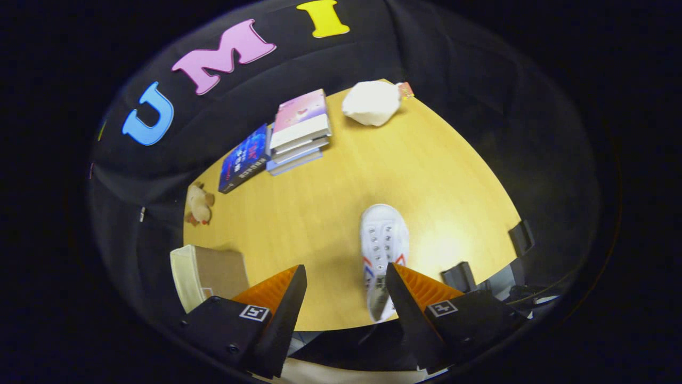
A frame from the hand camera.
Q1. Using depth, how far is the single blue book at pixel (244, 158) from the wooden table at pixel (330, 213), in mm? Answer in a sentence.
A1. The straight-line distance between the single blue book at pixel (244, 158) and the wooden table at pixel (330, 213) is 362 millimetres.

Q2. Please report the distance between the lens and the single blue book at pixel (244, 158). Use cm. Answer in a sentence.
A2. In camera coordinates, the single blue book at pixel (244, 158) has a depth of 47.9 centimetres.

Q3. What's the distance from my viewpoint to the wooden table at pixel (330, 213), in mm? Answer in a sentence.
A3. The wooden table at pixel (330, 213) lies at roughly 371 millimetres from the camera.

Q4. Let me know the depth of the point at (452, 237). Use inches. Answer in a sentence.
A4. The distance between the lens and the point at (452, 237) is 10.3 inches.

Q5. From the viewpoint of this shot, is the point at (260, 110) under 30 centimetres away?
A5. No.

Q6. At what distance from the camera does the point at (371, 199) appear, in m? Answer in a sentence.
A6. Measured from the camera, the point at (371, 199) is 0.350 metres away.

